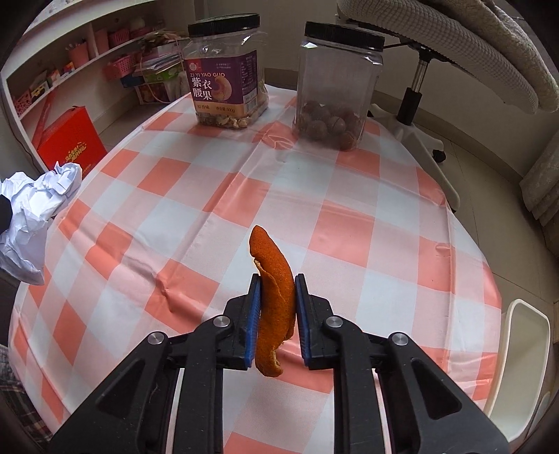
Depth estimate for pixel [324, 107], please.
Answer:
22.4 cm.
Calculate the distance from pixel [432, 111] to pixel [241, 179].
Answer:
113.2 cm.
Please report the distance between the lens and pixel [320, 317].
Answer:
8.4 cm.
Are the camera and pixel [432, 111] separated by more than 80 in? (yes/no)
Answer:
No.
